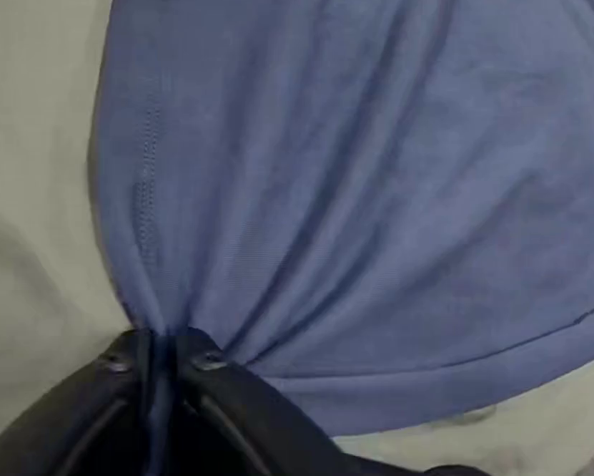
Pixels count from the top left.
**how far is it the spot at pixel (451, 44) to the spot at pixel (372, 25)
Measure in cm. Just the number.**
5.4

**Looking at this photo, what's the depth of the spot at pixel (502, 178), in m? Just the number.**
0.200

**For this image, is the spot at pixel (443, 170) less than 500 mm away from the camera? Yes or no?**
Yes.

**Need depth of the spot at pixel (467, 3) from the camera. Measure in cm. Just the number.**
20.6

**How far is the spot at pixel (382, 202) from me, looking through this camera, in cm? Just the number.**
16.9

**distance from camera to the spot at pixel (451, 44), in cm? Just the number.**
19.9

